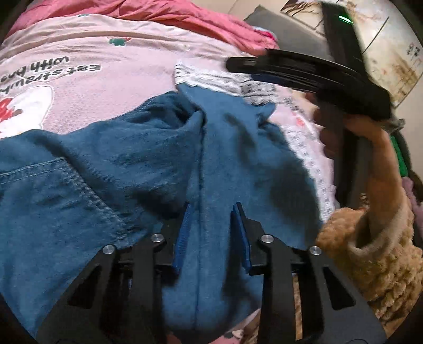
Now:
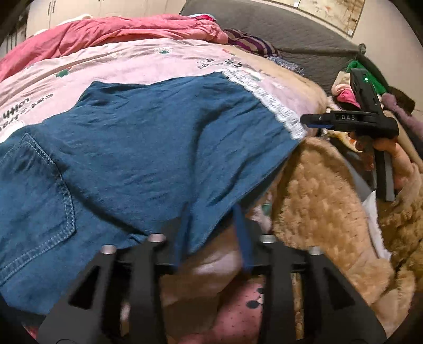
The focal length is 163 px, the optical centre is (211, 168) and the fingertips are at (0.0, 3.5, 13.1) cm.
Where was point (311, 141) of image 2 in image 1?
[340, 211]
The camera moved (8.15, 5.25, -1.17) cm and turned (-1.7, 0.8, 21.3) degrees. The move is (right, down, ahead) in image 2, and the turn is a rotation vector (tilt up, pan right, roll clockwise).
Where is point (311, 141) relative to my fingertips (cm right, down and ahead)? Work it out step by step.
Same point in image 1: (340, 211)
Lens distortion: too large to triangulate
Depth ≈ 26.4 cm
Right of the camera ≈ 19.1 cm
Down from the camera ≈ -5.2 cm
Offset = (right, down, depth) − fingertips = (19.1, -5.2, 26.4) − (0.0, 3.5, 13.1) = (19.1, -8.7, 13.3) cm
If I closed now, would that point be between the fingertips? no
